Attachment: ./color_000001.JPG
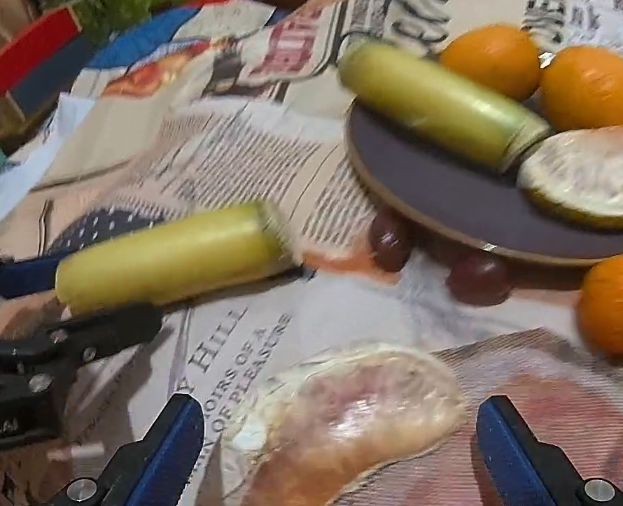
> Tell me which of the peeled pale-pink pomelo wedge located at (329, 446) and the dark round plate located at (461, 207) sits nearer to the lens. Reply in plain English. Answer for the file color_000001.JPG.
Of the peeled pale-pink pomelo wedge located at (329, 446) and the dark round plate located at (461, 207), the one in front from the camera's view is the peeled pale-pink pomelo wedge.
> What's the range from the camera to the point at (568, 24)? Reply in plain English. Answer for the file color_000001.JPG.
The camera depth at the point at (568, 24) is 13.2 inches.
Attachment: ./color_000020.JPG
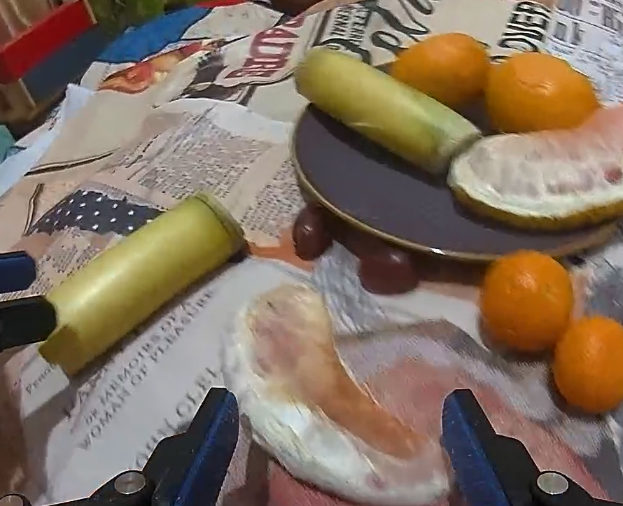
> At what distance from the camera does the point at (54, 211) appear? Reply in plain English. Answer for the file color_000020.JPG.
The point at (54, 211) is at a depth of 10.3 inches.
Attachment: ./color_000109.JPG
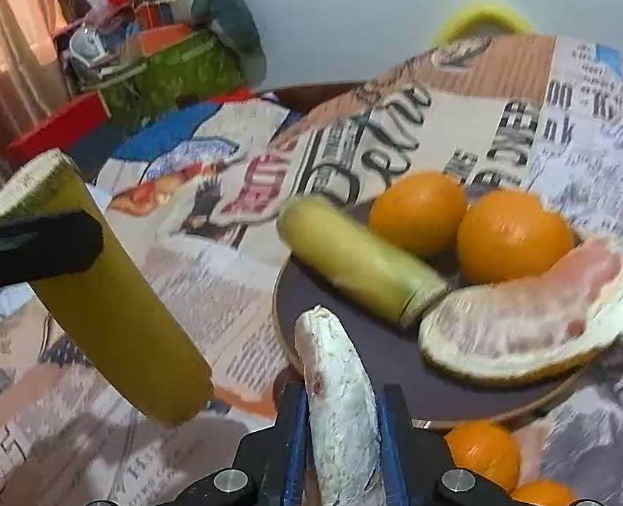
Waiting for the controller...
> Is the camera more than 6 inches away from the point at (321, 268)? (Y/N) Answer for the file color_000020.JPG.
Y
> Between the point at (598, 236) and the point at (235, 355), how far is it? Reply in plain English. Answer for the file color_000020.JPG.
Going straight from the point at (235, 355) to the point at (598, 236) covers 6.3 inches.
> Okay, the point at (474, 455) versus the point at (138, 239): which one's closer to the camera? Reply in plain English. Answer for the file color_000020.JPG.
Out of the point at (474, 455) and the point at (138, 239), closest to the camera is the point at (474, 455).
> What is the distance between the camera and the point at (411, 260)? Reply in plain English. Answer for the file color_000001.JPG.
The estimated depth of the point at (411, 260) from the camera is 7.3 inches.
